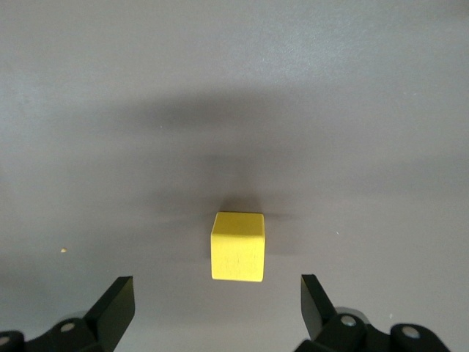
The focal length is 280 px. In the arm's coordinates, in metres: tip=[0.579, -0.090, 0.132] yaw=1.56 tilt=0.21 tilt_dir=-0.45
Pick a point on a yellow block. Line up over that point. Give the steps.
Yellow block: pixel (238, 237)
Going straight down, the gripper lands at: (236, 194)
Offset right in the picture: about 0.006 m
Offset up in the picture: about -0.024 m
Picture right, in the arm's axes = (cos(yaw), sin(yaw)) = (cos(1.56), sin(1.56)) = (0.011, 1.000)
Picture up, in the arm's axes = (-sin(yaw), cos(yaw)) = (-1.000, 0.011)
Move = offset right * picture right + offset up * picture up = 0.006 * (0.011, 1.000) + (-0.024) * (-1.000, 0.011) = (0.024, 0.006) m
Target = tip + move = (0.579, -0.090) + (0.024, 0.006) = (0.603, -0.084) m
Distance to move = sqrt(0.024^2 + 0.006^2) = 0.025 m
Lined up to begin with (within 0.02 m)? 0.025 >= 0.02, so no
